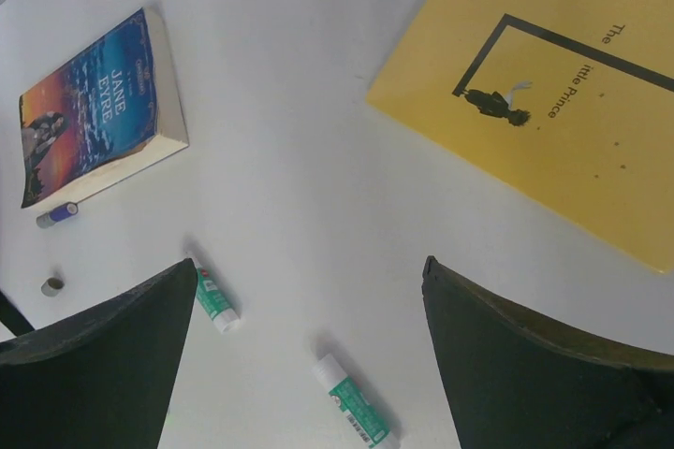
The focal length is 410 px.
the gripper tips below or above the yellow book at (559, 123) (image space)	Below.
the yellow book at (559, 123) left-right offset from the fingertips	Right 6 inches.
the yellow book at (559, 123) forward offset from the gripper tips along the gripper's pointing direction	5 inches.
